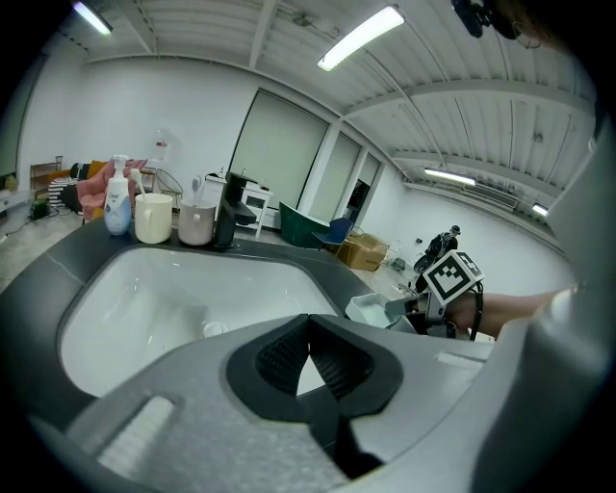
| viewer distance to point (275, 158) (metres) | 2.58 |
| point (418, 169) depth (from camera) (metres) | 3.38 |
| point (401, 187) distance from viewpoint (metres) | 4.23 |
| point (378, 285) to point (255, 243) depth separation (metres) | 2.13 |
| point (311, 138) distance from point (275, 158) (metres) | 0.90 |
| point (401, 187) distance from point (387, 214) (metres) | 1.09 |
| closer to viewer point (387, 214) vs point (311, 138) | point (311, 138) |
